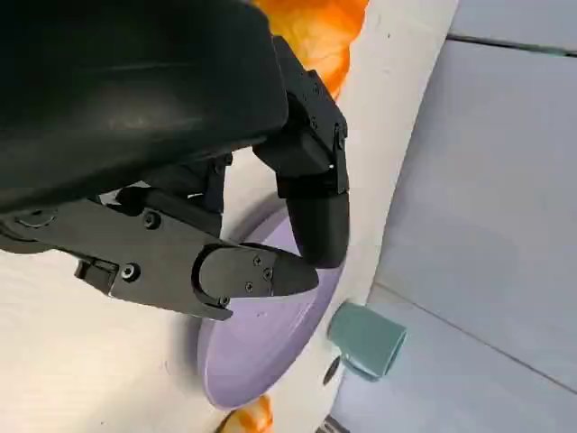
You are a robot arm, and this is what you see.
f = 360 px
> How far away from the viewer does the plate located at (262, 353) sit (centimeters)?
34.4 cm
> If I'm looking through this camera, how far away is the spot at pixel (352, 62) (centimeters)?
28.9 cm
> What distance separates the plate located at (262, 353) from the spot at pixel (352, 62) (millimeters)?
276 mm
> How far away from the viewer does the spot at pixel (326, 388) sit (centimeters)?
64.6 cm
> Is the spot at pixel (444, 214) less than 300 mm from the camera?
nope
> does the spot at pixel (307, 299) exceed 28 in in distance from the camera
nope
